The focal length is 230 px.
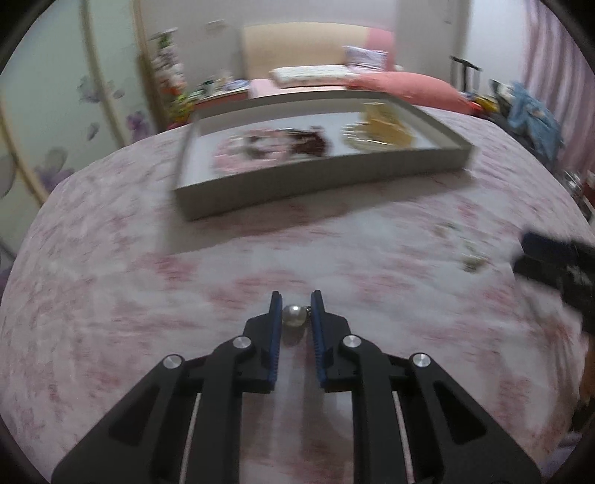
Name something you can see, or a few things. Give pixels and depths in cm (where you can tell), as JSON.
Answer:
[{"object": "salmon pillow", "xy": [405, 84], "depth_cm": 90.7}, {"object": "cream headboard", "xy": [298, 45]}, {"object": "shallow grey tray", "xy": [320, 179], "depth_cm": 17.8}, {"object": "pearl pendant", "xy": [294, 315], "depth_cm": 11.7}, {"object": "pink floral bedspread", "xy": [112, 298], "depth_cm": 13.0}]

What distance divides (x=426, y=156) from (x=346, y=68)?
1993mm

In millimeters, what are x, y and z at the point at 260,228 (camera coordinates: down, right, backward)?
(-11, -27, -168)

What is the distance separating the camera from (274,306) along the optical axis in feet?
0.353

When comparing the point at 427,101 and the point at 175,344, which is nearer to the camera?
the point at 175,344

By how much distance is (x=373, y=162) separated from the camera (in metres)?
0.177

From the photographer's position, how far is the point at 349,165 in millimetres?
173

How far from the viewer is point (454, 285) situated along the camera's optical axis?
129mm

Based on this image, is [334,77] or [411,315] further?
[334,77]

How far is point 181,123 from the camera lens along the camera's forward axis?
156.2cm

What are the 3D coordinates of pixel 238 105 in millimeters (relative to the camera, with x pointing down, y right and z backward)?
(-201, -86, -285)

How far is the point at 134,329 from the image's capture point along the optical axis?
117 millimetres

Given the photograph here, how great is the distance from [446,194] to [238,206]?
0.645 feet

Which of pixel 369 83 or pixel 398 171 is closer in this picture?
pixel 398 171

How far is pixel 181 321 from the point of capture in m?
0.122

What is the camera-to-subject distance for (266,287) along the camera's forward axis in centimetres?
13.7

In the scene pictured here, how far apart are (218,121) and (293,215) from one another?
222mm

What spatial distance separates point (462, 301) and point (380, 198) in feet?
0.355
